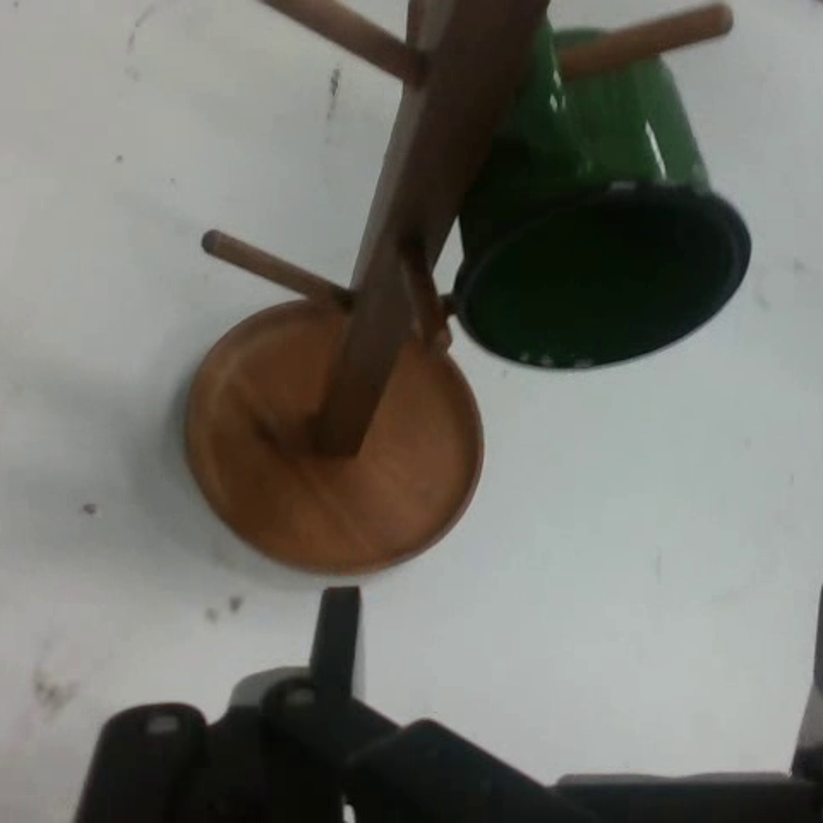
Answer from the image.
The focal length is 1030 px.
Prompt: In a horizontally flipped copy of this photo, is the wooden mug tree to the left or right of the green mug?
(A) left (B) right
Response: (B) right

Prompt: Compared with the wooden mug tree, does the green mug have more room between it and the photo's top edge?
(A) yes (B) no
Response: (B) no

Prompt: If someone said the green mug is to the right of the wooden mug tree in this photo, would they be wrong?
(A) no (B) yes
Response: (A) no

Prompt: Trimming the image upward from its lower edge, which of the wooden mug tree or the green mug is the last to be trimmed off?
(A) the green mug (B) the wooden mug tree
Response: (A) the green mug

